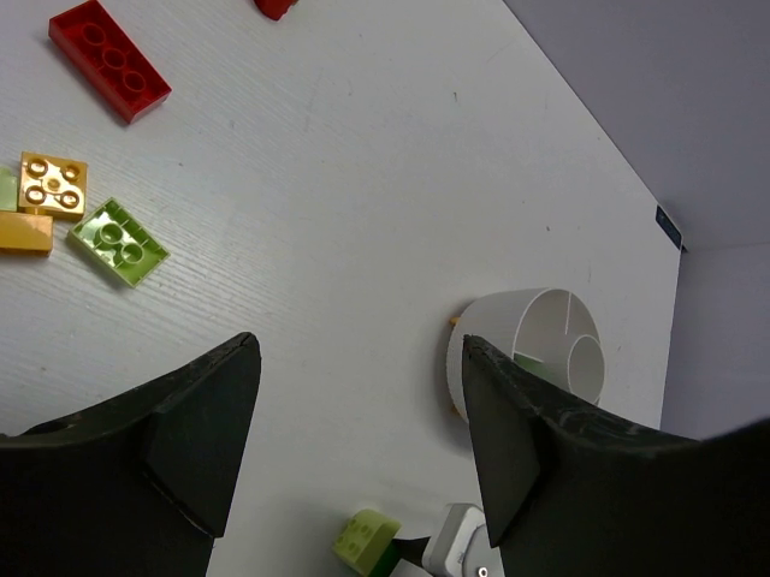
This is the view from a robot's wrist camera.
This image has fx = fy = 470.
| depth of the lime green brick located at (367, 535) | 15 in |
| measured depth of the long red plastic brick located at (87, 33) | 11 in |
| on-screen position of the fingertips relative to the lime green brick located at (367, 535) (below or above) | above |
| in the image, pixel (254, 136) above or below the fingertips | above |
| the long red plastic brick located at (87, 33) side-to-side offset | 7 in to the left |
